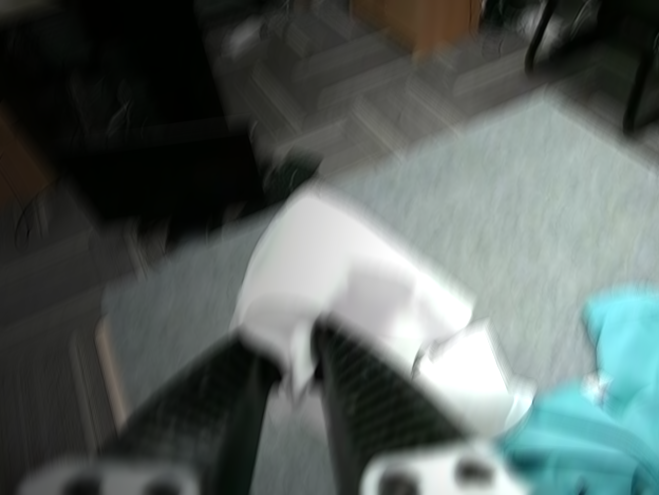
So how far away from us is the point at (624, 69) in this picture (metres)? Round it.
1.6 m
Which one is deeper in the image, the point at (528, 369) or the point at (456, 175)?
The point at (456, 175)
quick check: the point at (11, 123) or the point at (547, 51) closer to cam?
The point at (11, 123)
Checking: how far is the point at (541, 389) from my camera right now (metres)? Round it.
0.4 m
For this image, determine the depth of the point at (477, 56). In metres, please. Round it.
1.8 m
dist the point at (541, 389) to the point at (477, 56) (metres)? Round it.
1.7 m
